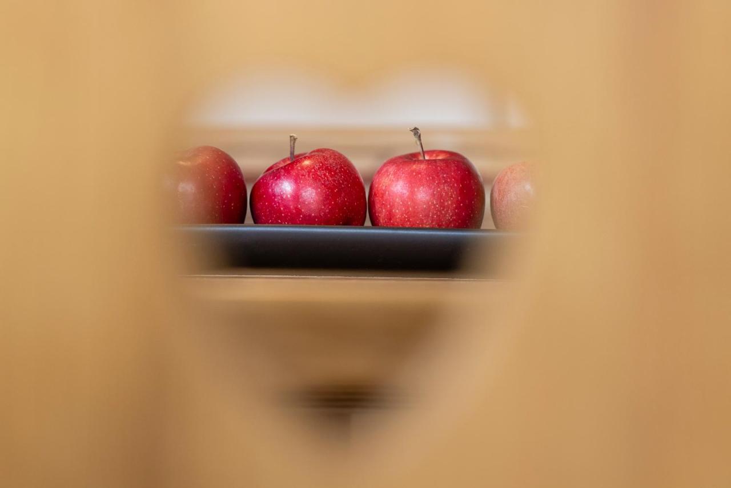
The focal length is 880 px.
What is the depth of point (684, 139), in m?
0.265
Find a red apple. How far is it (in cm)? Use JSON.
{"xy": [310, 191], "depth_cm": 58.4}
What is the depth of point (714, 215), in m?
0.264
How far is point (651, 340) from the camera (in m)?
0.266
